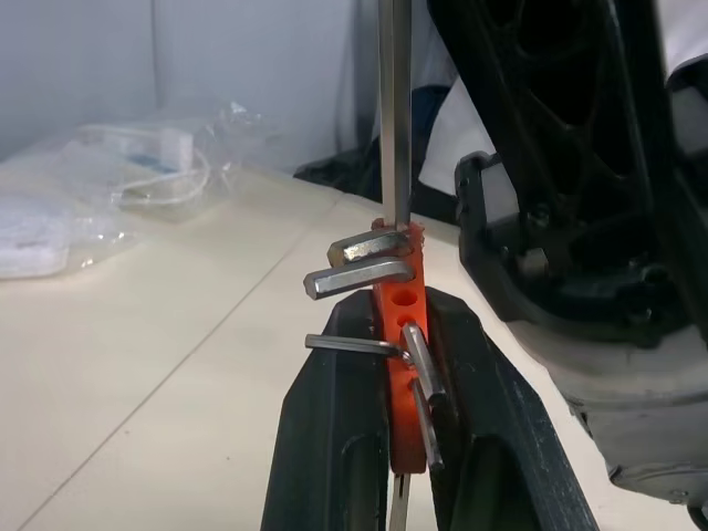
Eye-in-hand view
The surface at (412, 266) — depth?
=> 0.079 m
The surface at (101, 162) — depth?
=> 0.522 m
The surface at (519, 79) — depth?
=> 0.064 m
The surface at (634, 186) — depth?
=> 0.069 m
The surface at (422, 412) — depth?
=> 0.066 m
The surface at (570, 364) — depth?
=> 0.106 m
